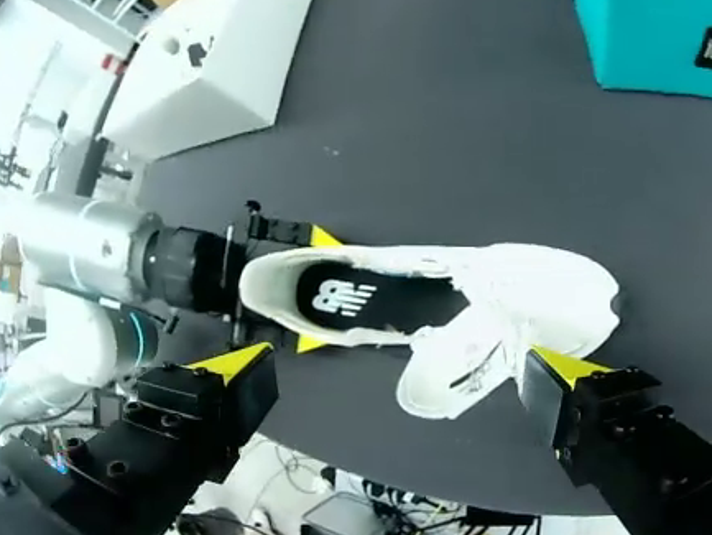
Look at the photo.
> Which is the more faraway one, the sneaker near (x=533, y=293) or the spot at (x=456, y=489)?
That would be the spot at (x=456, y=489).
> From where the camera is, is the spot at (x=110, y=223) the more distant one compared to the spot at (x=326, y=204)? Answer yes or no.
No.
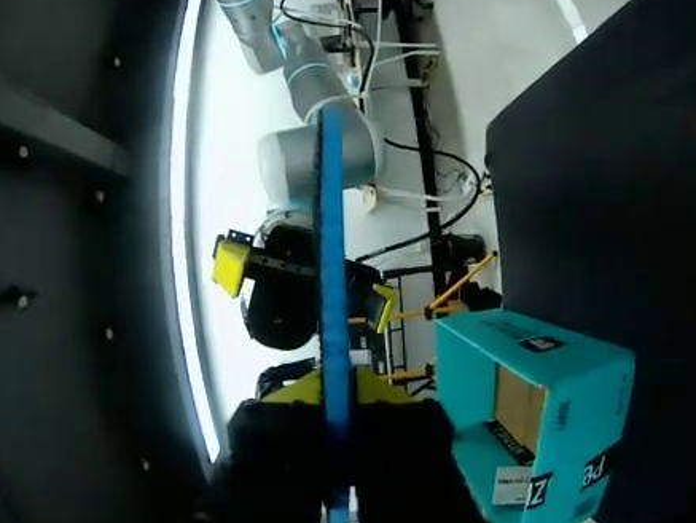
> Which is the more faraway one, the spot at (x=392, y=69) or the teal shoebox near (x=535, y=418)?
That would be the spot at (x=392, y=69).
> From where the camera is, is the spot at (x=175, y=326) the more distant one compared to the spot at (x=456, y=247)? Answer yes or no.
Yes.
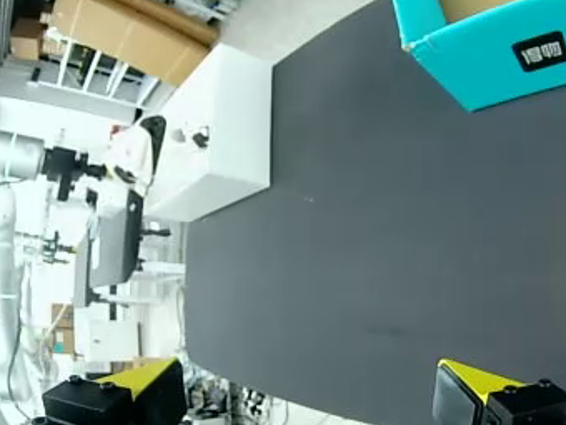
> Which is the more faraway one, the shoebox near (x=223, y=149) or the spot at (x=44, y=209)?
That would be the spot at (x=44, y=209).
> From where the camera is, is the mat near (x=476, y=232) the more distant one compared to the spot at (x=107, y=319)? Answer yes or no.
No.
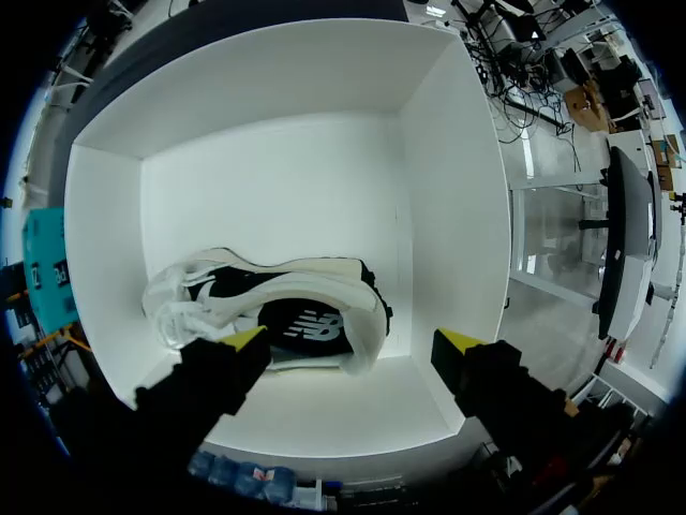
> Which is the more faraway one, the spot at (x=472, y=425) or the spot at (x=409, y=366)?
That would be the spot at (x=472, y=425).
> From where the camera is, is the white box near (x=450, y=215) the more distant one compared to the spot at (x=453, y=149)? Answer yes or no.
Yes.
